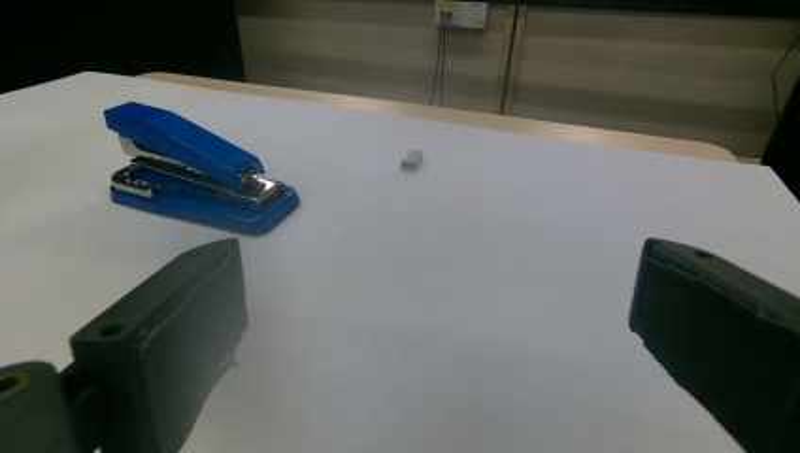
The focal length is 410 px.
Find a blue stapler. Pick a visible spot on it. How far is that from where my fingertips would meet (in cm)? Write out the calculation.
Where the fingertips would meet: at (431, 249), depth ≈ 11.2 cm
Blue stapler: at (193, 180), depth ≈ 26.9 cm
Forward = object depth - fingertip depth = 26.9 - 11.2 = 15.7 cm
Right of the fingertips ≈ -14.4 cm
Down from the fingertips ≈ -3.6 cm
Distance = √(forward² + right² + down²) = √(15.7² + (-14.4)² + (-3.6)²) = 21.6 cm
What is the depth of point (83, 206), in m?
0.282
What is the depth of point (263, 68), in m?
1.649
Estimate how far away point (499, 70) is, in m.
1.413
